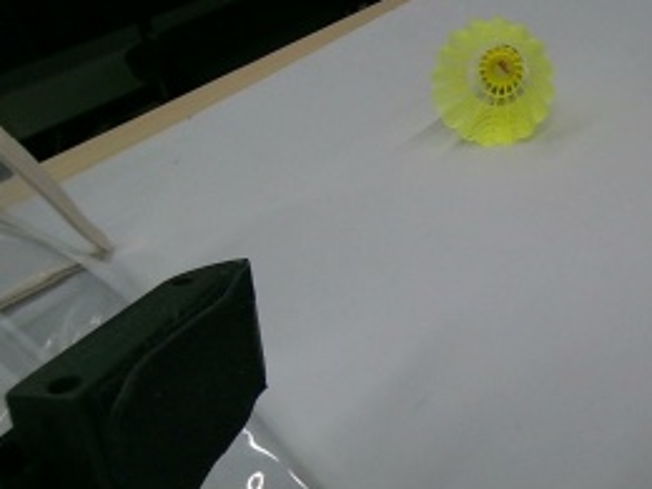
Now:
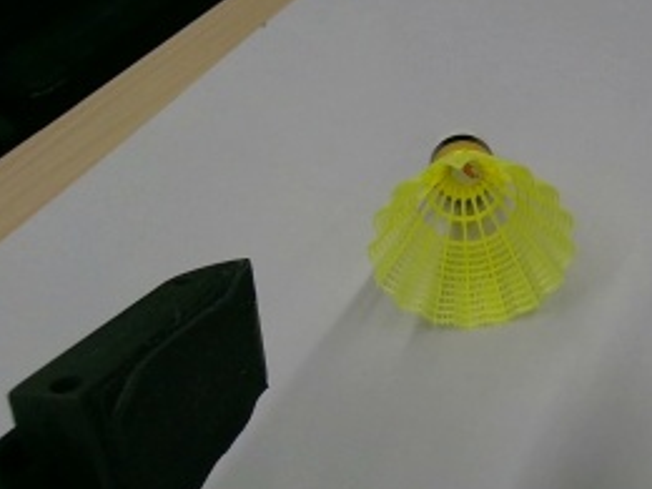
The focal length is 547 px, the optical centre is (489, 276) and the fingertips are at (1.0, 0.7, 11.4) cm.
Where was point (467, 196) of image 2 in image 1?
[501, 85]
